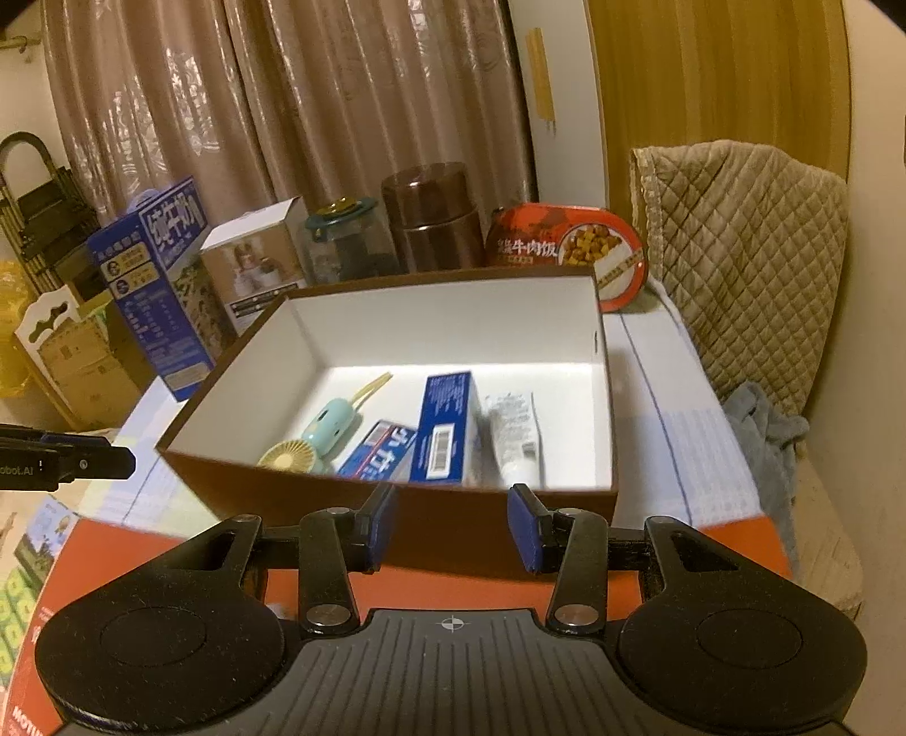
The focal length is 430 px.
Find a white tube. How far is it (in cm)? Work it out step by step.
Location: (511, 412)
Opposite edges: (493, 446), (539, 438)
Apparent span = sqrt((539 - 493)^2 + (446 - 438)^2) = 47 px
Actual span ≈ 4.1 cm
Distance = focal length * actual span / apparent span = 430 * 4.1 / 47 = 37.5 cm
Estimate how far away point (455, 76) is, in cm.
105.0
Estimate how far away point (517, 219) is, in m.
0.500
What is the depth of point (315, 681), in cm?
4.3
